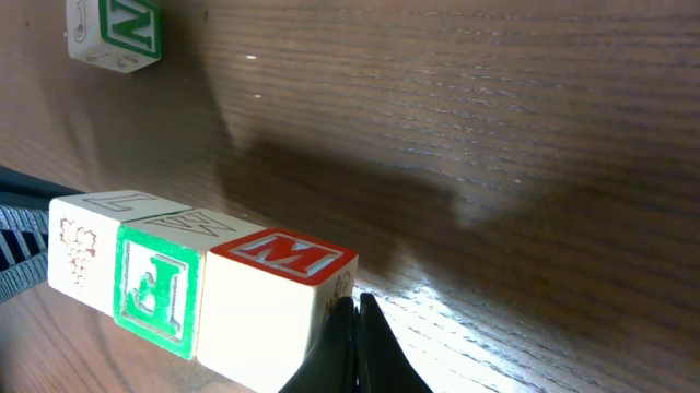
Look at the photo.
The green letter at (114, 27) sits 16 centimetres from the camera.
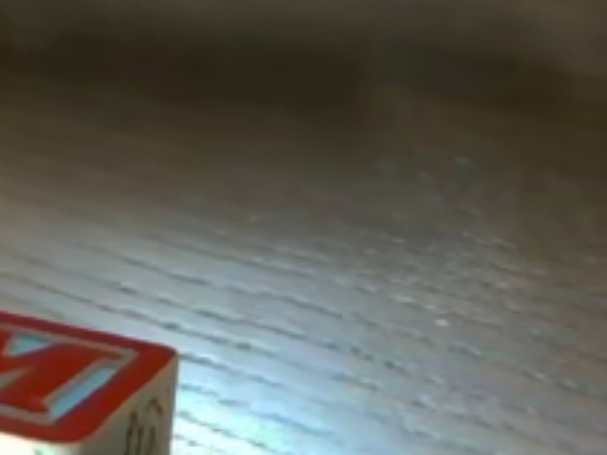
Point (21, 226) sits 18 centimetres from the camera.
